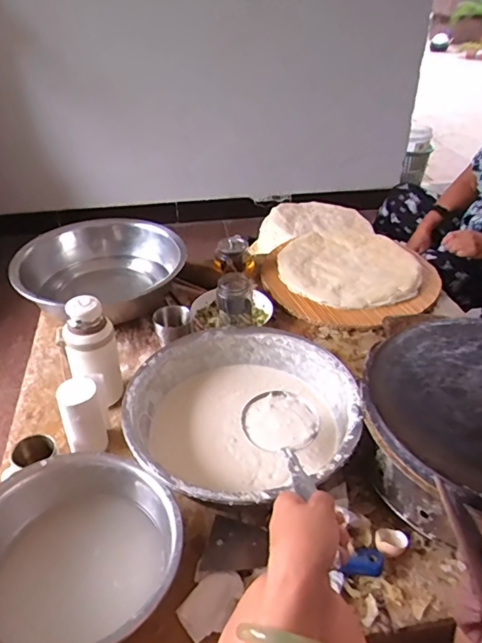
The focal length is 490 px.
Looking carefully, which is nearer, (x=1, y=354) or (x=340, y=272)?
(x=340, y=272)

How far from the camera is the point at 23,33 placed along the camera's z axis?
1970mm

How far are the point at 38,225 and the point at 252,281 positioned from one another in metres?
1.641

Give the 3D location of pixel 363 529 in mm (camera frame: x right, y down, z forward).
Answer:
(166, 283, 668)

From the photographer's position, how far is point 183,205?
2339 mm

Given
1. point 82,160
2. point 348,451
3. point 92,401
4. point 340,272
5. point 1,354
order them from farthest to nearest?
point 82,160
point 1,354
point 340,272
point 92,401
point 348,451

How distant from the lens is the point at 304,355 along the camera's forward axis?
2.796 feet

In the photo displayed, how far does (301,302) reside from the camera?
3.588ft

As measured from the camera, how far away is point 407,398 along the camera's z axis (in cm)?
68.1

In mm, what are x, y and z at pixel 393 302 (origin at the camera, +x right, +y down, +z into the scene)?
(334, -41, 1073)

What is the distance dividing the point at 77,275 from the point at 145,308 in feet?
0.638

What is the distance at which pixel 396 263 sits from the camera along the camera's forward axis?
114.3 centimetres

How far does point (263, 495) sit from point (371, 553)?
0.164 meters

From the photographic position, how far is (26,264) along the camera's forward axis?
1.064 m

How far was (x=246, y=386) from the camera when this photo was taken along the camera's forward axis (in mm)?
870

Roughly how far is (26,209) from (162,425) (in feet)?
6.311

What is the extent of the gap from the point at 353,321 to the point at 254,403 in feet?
1.276

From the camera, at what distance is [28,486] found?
0.622m

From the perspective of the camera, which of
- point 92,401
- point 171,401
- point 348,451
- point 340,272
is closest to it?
point 348,451

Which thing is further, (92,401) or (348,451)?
(92,401)

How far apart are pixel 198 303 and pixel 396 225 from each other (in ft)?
2.601

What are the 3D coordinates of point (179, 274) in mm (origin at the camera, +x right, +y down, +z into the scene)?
(-151, -114, 1193)

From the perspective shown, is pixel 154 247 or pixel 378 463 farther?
pixel 154 247
